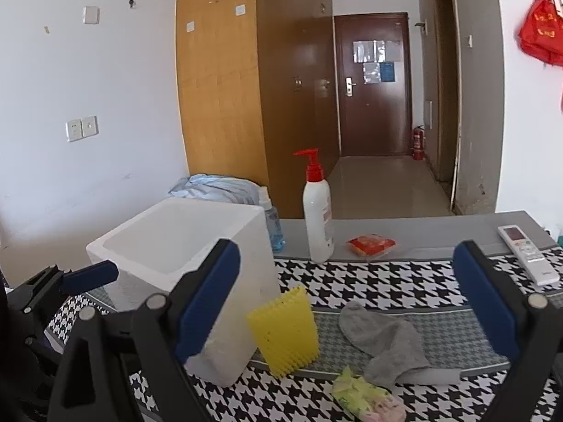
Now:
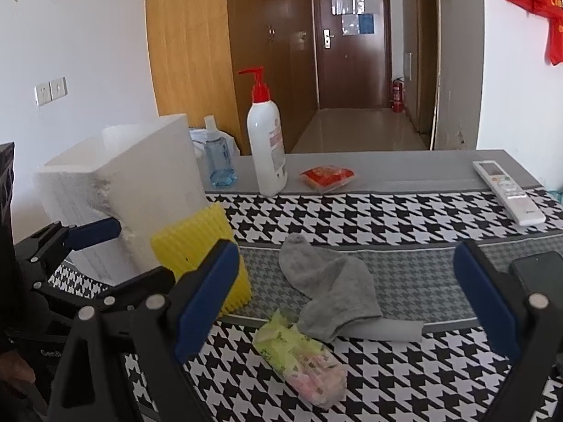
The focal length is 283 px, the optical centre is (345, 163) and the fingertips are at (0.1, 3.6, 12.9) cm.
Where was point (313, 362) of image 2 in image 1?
[381, 404]
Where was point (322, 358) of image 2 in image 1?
[387, 400]
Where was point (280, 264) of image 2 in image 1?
[340, 327]
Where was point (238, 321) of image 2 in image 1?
[309, 375]
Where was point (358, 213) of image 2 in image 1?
[401, 279]
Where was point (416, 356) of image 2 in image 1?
[455, 394]
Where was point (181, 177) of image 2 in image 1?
[263, 266]
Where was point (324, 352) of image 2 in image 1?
[388, 396]
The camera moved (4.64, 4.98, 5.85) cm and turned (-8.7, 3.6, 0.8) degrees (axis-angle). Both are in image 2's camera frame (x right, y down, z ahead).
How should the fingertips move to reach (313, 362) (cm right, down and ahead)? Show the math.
Same point in image 1: (381, 404)
Lens distortion: too large to triangulate
Estimated depth: about 16.6 cm
Right of the camera: about -2.3 cm
Down from the camera: about 14.4 cm
From the fingertips = (right, down, depth) - fingertips = (-2.3, 14.4, 16.6) - (0.1, 3.6, 12.9) = (-2.4, 10.8, 3.7) cm
Would the fingertips close on that exact spot? no
